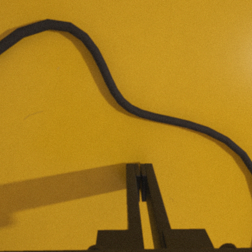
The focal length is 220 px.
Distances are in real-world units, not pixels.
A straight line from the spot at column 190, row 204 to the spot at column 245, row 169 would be 4.5 cm long.
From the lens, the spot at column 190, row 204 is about 15.5 cm away.
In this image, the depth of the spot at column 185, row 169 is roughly 14.7 cm.
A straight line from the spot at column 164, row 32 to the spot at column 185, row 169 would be 8.5 cm long.
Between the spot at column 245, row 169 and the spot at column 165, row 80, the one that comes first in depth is the spot at column 165, row 80.
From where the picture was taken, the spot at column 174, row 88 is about 13.0 cm away.
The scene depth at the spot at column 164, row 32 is 12.1 cm.
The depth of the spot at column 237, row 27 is 12.8 cm.
